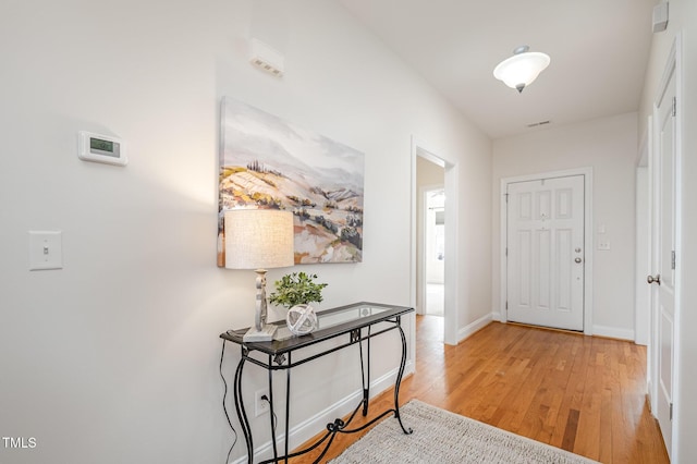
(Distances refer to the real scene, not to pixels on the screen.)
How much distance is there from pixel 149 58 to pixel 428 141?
2.52 metres

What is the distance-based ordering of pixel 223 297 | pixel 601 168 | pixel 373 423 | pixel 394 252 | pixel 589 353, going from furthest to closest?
1. pixel 601 168
2. pixel 589 353
3. pixel 394 252
4. pixel 373 423
5. pixel 223 297

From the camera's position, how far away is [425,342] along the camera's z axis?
3830 mm

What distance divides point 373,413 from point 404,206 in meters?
1.58

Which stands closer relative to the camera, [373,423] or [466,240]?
[373,423]

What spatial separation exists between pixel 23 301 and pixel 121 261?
276 millimetres

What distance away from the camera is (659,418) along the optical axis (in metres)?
2.08

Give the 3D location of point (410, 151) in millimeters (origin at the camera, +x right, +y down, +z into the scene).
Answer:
(542, -705, 2947)

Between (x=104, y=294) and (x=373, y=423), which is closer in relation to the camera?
(x=104, y=294)

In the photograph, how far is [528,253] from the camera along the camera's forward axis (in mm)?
4574

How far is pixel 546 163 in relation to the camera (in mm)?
4477

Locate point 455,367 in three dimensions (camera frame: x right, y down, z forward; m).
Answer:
(0.98, 1.24, 3.06)

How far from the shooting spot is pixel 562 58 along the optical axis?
2.82 m

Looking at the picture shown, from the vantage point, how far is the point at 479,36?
255cm

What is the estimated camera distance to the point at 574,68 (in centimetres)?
297

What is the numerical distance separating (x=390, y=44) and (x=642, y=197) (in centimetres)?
337

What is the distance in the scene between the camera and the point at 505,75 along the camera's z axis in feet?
7.57

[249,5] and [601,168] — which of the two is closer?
[249,5]

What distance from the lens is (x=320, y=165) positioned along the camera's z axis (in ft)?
6.53

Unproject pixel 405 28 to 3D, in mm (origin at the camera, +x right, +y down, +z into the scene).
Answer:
(424, -1506, 2480)

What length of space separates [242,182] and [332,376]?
4.33 feet

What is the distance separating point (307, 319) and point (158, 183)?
833 millimetres

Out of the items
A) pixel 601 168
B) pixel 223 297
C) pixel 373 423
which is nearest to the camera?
pixel 223 297
